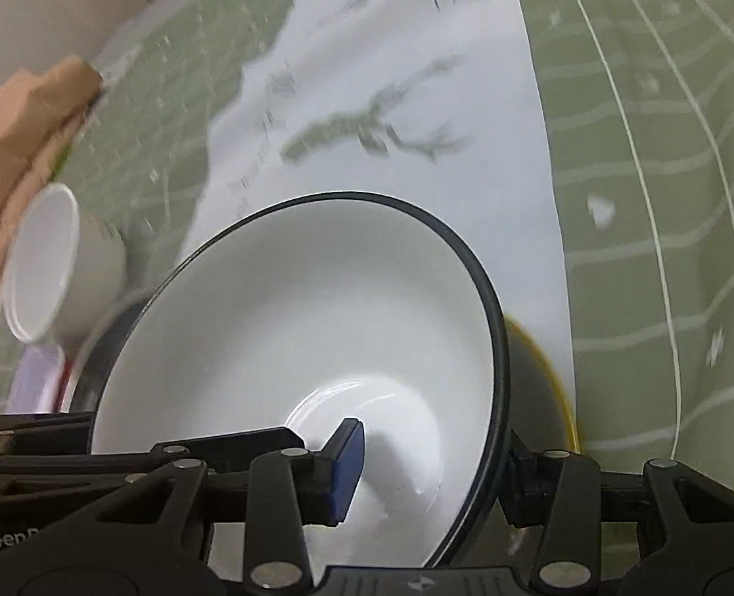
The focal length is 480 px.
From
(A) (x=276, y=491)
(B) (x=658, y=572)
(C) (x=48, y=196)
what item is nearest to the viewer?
(B) (x=658, y=572)

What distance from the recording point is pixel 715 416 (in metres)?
0.135

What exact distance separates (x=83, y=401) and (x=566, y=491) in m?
0.341

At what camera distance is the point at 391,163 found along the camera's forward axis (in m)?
0.321

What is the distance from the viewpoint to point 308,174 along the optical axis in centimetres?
36.0

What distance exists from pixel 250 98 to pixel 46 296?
0.287 meters

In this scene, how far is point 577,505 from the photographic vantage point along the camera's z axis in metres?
0.071

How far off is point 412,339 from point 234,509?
3.14 inches

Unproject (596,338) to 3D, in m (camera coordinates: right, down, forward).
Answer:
(0.103, 0.018, 0.203)

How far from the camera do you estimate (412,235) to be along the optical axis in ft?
0.439

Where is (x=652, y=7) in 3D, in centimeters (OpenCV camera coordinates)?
(21.2, -22.9, 28.3)

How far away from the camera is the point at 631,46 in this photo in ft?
0.891

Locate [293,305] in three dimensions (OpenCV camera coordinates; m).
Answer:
(-0.026, 0.003, 0.172)

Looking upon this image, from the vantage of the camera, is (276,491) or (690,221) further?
(690,221)

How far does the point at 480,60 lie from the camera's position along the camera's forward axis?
1.094 ft

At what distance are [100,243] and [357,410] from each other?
342 mm

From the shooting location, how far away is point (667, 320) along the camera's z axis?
0.616 ft

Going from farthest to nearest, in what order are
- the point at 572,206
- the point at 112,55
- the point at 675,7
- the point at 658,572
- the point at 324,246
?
1. the point at 112,55
2. the point at 675,7
3. the point at 572,206
4. the point at 324,246
5. the point at 658,572

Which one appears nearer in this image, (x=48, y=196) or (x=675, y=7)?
(x=675, y=7)

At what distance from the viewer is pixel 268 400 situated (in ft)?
0.579

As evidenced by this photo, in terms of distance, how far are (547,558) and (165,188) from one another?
1.581 feet

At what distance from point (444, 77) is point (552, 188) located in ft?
0.480

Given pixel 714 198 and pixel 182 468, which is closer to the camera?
pixel 182 468
